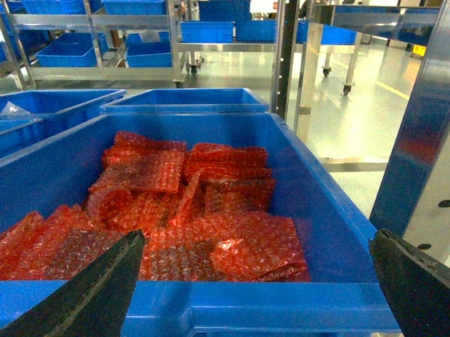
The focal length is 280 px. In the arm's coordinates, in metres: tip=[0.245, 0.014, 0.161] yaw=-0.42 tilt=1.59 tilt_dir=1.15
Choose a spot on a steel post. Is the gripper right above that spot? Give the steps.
Steel post: at (421, 141)
Going straight down, the gripper lands at: (249, 321)
Gap right in the picture ~ 0.137 m
Gap up in the picture ~ 0.127 m
Picture right, in the arm's axes = (cos(yaw), sin(yaw)) = (cos(-0.42), sin(-0.42)) = (0.913, -0.408)
Picture up, in the arm's axes = (-sin(yaw), cos(yaw)) = (0.408, 0.913)
Move = gap right * picture right + gap up * picture up = 0.137 * (0.913, -0.408) + 0.127 * (0.408, 0.913) = (0.177, 0.060) m
New position = tip + move = (0.245, 0.014) + (0.177, 0.060) = (0.422, 0.074) m
Distance to move = sqrt(0.177**2 + 0.060**2) = 0.187 m
Lined up (within 0.02 m)? 0.187 >= 0.02, so no
